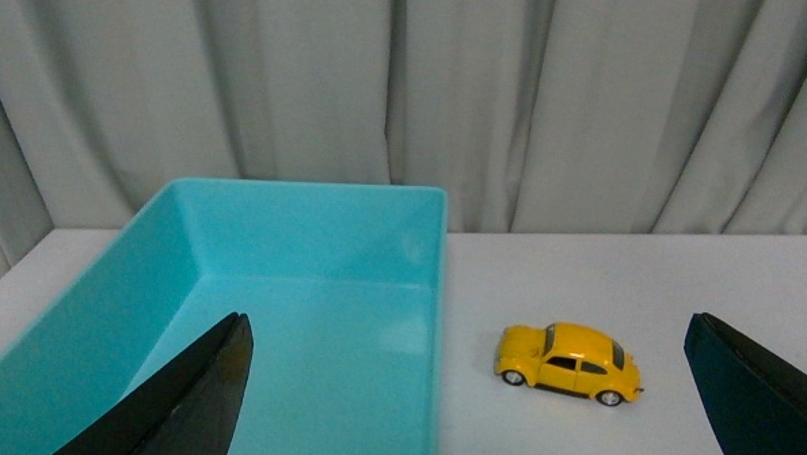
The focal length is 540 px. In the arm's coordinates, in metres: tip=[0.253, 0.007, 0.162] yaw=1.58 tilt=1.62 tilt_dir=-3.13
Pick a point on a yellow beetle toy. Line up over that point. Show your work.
Yellow beetle toy: at (567, 361)
Going straight down, the gripper lands: below the image
Gap right in the image ≈ 0.107 m
Gap up in the image ≈ 0.208 m
Image right, in the arm's axes = (cos(yaw), sin(yaw)) = (cos(1.58), sin(1.58)) = (-0.009, 1.000)
Image up, in the arm's axes = (-sin(yaw), cos(yaw)) = (-1.000, -0.009)
Move = gap right · image right + gap up · image up = 0.107 · (-0.009, 1.000) + 0.208 · (-1.000, -0.009) = (-0.209, 0.105) m
Goal = tip + move = (0.253, 0.007) + (-0.209, 0.105) = (0.044, 0.112) m
Distance to move = √((-0.209)² + 0.105²) = 0.234 m
Lined up before the move (within 0.02 m)? 0.234 ≥ 0.02, so no
